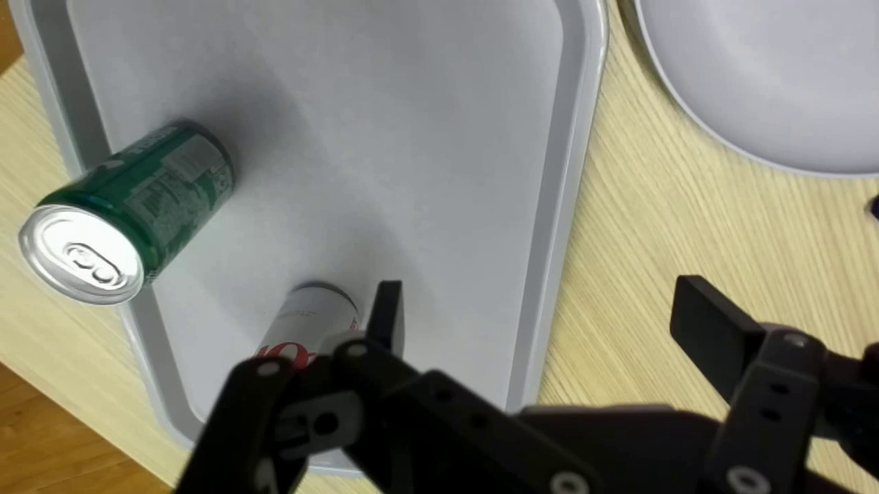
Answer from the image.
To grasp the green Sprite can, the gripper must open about 0.06 m.
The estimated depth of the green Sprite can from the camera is 0.24 m.
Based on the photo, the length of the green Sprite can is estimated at 0.11 m.
